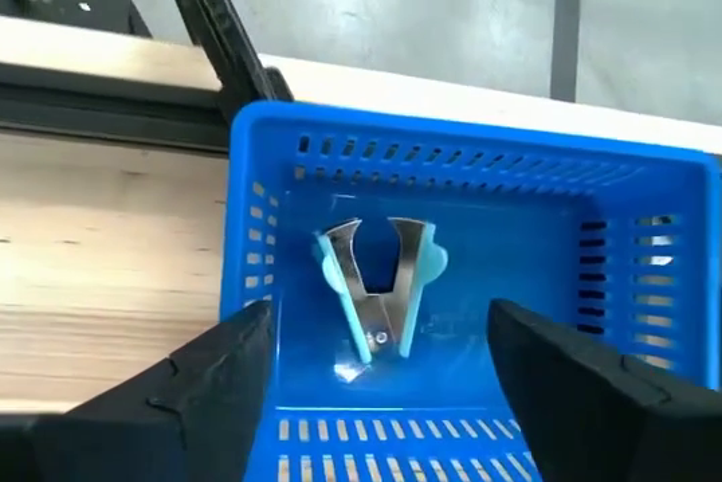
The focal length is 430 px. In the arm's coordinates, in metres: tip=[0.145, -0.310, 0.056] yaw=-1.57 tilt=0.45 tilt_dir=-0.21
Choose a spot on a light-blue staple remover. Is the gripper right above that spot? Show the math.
Light-blue staple remover: at (377, 317)
Spot straight below the gripper: (358, 302)
Gap right in the image ≈ 0.008 m
Gap up in the image ≈ -0.006 m
Image right, in the arm's axes = (cos(yaw), sin(yaw)) = (cos(-1.57), sin(-1.57)) = (0.001, -1.000)
Image up, in the arm's axes = (-sin(yaw), cos(yaw)) = (1.000, 0.001)
Move = gap right × image right + gap up × image up = 0.008 × (0.001, -1.000) + (-0.006) × (1.000, 0.001) = (-0.006, -0.008) m
Target = tip + move = (0.145, -0.310) + (-0.006, -0.008) = (0.139, -0.318) m
Distance to move = √((-0.006)² + (-0.008)²) = 0.010 m
Lined up (within 0.02 m)? 0.010 < 0.02, so yes
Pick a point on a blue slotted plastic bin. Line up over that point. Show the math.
Blue slotted plastic bin: at (581, 181)
Spot straight below the gripper: (358, 302)
Gap right in the image ≈ 0.081 m
Gap up in the image ≈ 0.045 m
Image right, in the arm's axes = (cos(yaw), sin(yaw)) = (cos(-1.57), sin(-1.57)) = (0.001, -1.000)
Image up, in the arm's axes = (-sin(yaw), cos(yaw)) = (1.000, 0.001)
Move = gap right × image right + gap up × image up = 0.081 × (0.001, -1.000) + 0.045 × (1.000, 0.001) = (0.045, -0.081) m
Target = tip + move = (0.145, -0.310) + (0.045, -0.081) = (0.190, -0.391) m
Distance to move = √(0.045² + (-0.081)²) = 0.093 m
Already lined up (within 0.02 m)? 0.093 ≥ 0.02, so no
